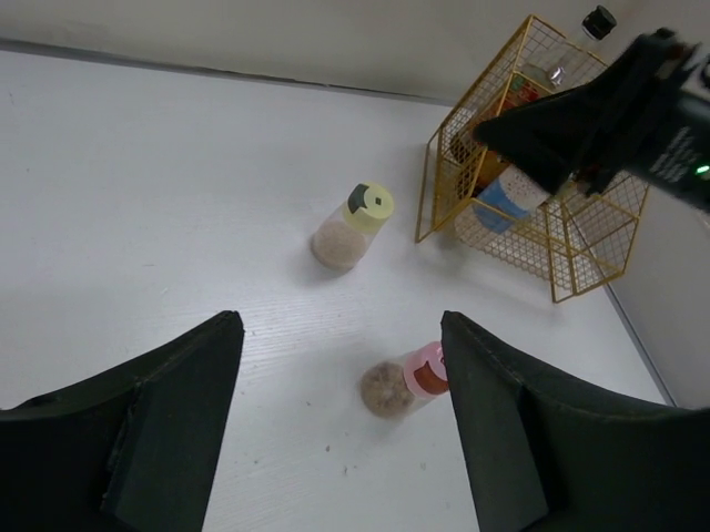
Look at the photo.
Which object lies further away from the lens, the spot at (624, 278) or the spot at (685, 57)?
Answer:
The spot at (624, 278).
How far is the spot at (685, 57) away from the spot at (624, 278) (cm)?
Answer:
63.7 centimetres.
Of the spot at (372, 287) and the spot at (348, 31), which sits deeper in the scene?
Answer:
The spot at (348, 31).
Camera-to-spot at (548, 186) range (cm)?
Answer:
29.1 centimetres.
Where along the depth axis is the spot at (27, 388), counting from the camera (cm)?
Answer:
34.0 centimetres.
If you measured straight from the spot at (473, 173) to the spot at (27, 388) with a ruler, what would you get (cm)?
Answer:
49.5 centimetres.
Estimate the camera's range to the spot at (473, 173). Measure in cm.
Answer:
53.1 centimetres.
